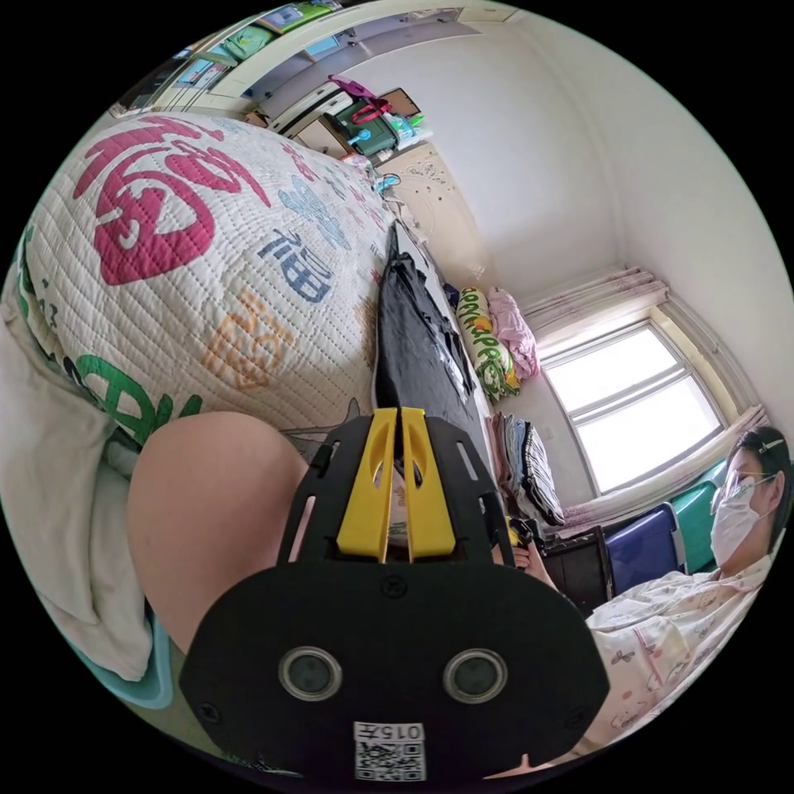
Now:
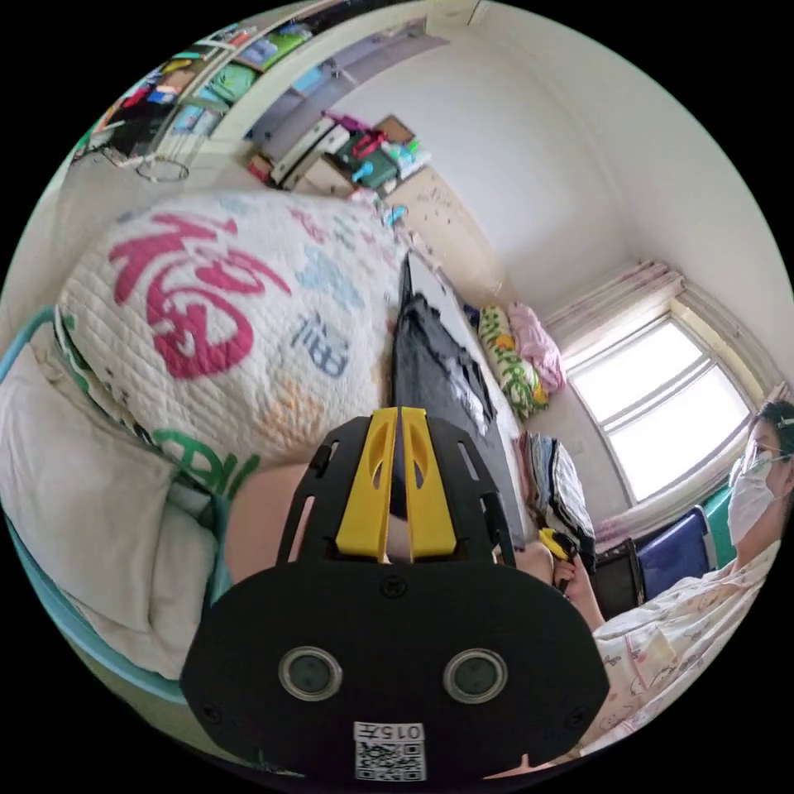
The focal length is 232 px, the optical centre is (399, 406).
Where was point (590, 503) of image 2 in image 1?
[558, 488]
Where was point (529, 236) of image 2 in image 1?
[519, 224]
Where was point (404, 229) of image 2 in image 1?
[393, 199]
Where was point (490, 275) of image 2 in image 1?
[474, 257]
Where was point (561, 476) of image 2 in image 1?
[533, 459]
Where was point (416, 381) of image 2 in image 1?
[402, 332]
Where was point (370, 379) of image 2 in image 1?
[353, 316]
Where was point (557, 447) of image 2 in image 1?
[531, 431]
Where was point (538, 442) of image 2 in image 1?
[512, 424]
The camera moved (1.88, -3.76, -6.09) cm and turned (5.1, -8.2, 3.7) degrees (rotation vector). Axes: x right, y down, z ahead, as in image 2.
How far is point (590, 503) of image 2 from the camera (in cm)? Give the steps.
Same point in image 1: (558, 488)
Lens distortion: too large to triangulate
Depth ~ 119.6 cm
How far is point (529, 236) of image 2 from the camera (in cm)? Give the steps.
Same point in image 1: (519, 224)
Lens distortion: too large to triangulate
Depth ~ 183.1 cm
